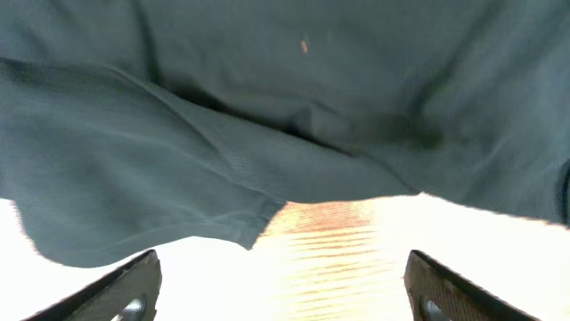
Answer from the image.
Operator: How far must you still advance to be level with the black garment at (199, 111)?
1. 17 cm
2. 37 cm
3. 12 cm
4. 25 cm
Robot: 3. 12 cm
Operator: Horizontal alignment with the black garment requires moving which way, left or right?
1. left
2. right
Robot: 1. left
Operator: Camera frame question: should the TCP go up or down to point at the black garment?
1. up
2. down
Robot: 1. up
